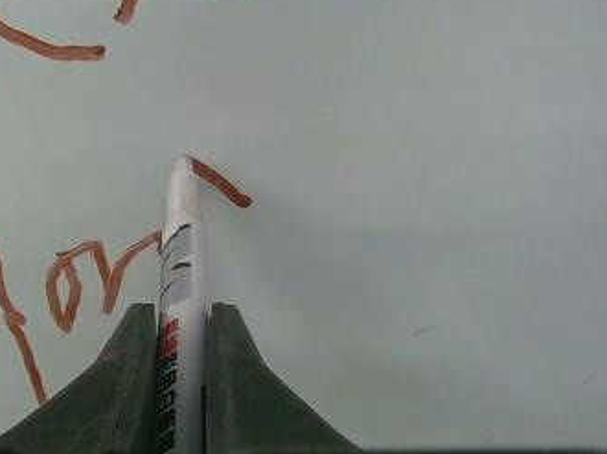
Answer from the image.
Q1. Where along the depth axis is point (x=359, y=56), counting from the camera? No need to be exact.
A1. 18 cm

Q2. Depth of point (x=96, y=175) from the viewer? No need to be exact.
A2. 19 cm

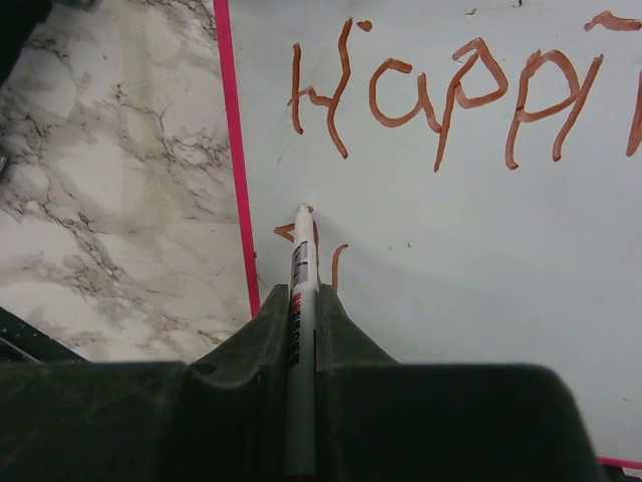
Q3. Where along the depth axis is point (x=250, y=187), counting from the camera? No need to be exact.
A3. 19 cm

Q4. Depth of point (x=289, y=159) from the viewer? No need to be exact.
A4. 18 cm

